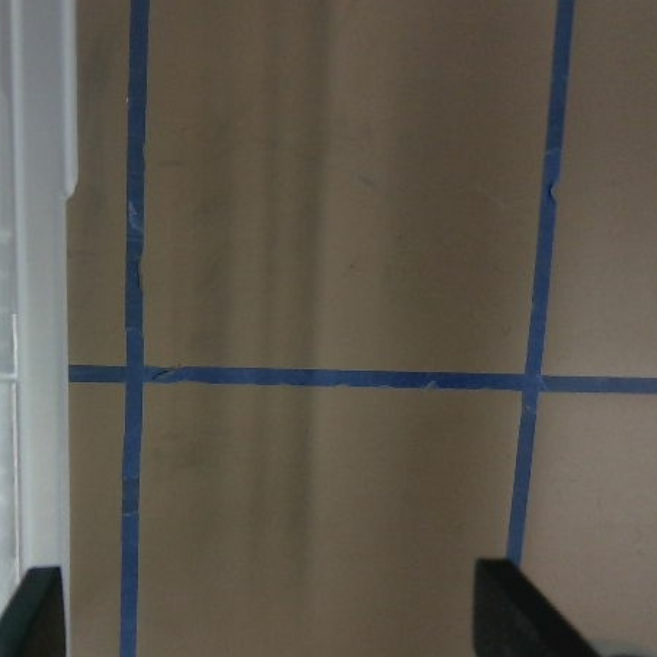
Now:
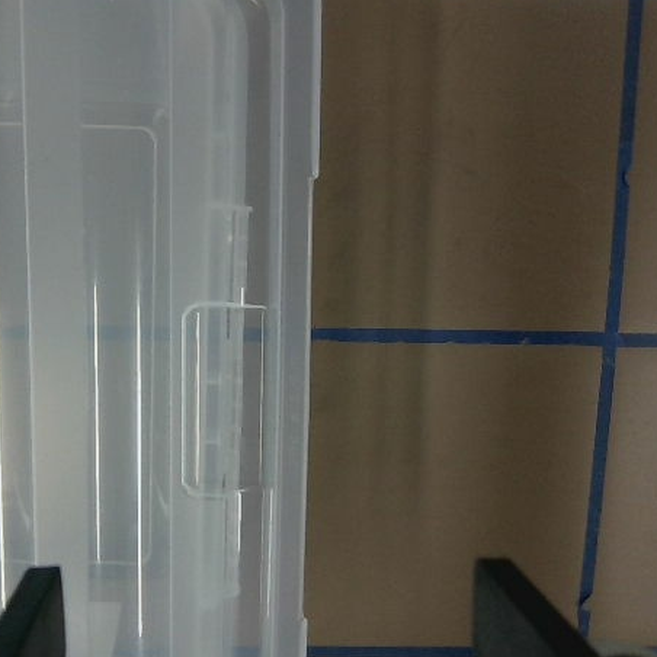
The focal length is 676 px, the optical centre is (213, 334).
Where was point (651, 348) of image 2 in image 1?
[579, 393]
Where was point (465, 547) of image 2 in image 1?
[360, 625]
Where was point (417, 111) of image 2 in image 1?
[304, 104]
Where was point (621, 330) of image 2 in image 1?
[544, 372]
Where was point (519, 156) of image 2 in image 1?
[426, 162]
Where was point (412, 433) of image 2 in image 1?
[297, 493]
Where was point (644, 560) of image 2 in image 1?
hidden
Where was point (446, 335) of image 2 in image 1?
[338, 376]
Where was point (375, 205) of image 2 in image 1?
[252, 219]
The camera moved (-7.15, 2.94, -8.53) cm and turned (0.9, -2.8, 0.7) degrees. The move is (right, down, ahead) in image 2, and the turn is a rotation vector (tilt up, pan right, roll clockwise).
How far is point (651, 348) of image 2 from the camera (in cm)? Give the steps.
Same point in image 1: (579, 393)
Lens distortion: small
Without the rotation = (579, 393) rotated by (-0.9, 2.8, -0.7) degrees = (624, 401)
Parallax in y = 401 - 348 = 53 px
Pixels from centre = 401 - 334 = 67 px
Depth = (focal length * move down - pixels from centre * move ahead) / parallax = (676 * 2.94 - 67 * (-8.53)) / 53 = (1987.44 - (-571.51)) / 53 = 2558.95 / 53 = 48.3 cm
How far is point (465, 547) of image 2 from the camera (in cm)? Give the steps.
Same point in image 1: (360, 625)
Lens distortion: small
Without the rotation = (360, 625) rotated by (-0.9, 2.8, -0.7) degrees = (400, 639)
Parallax in y = 639 - 547 = 92 px
Pixels from centre = 639 - 334 = 305 px
Depth = (focal length * move down - pixels from centre * move ahead) / parallax = (676 * 2.94 - 305 * (-8.53)) / 92 = (1987.44 - (-2601.65)) / 92 = 4589.09 / 92 = 49.9 cm
